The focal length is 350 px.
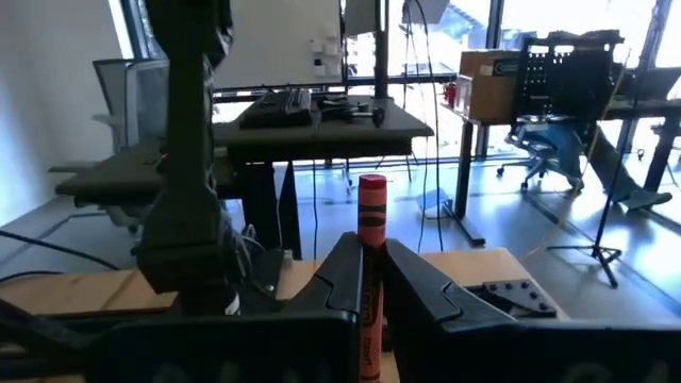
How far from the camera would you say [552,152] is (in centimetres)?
281.2

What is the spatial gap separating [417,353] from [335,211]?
100.36 inches

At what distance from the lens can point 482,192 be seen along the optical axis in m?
2.899

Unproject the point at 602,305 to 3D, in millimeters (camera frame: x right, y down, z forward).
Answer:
(1219, 537, 1627)

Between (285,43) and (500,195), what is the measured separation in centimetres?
205.0

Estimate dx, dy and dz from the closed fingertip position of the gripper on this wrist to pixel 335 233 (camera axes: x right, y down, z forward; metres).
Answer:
(-0.077, 0.252, 2.189)

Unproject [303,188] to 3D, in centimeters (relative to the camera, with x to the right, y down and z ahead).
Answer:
(-36.1, -3.3, 298.9)

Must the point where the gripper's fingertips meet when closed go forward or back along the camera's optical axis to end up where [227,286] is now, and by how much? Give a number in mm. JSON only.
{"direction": "forward", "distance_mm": 240}

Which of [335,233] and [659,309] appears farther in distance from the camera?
[335,233]

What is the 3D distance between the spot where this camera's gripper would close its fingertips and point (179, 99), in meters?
0.309

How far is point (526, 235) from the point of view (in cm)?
223.4

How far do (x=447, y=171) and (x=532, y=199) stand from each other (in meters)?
0.741

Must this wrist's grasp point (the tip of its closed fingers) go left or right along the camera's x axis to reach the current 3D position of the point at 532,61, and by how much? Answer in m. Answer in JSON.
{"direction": "right", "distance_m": 0.918}

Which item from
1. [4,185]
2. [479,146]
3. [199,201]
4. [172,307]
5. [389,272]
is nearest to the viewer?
[389,272]

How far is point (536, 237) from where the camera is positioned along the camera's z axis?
2.216 meters

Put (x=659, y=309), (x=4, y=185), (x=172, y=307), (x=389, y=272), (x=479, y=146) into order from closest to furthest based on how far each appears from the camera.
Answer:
(x=389, y=272) → (x=172, y=307) → (x=659, y=309) → (x=4, y=185) → (x=479, y=146)

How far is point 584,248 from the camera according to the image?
2028 mm

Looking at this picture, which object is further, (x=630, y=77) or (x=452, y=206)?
(x=452, y=206)

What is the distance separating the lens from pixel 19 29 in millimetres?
2602

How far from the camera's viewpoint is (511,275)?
475mm

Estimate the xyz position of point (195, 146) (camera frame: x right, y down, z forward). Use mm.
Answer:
(-146, -45, 334)

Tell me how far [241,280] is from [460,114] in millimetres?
1966

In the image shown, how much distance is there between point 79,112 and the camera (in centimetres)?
287.5

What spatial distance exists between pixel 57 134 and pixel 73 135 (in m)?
0.119

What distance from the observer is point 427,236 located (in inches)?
89.30

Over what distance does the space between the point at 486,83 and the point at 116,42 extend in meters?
2.821
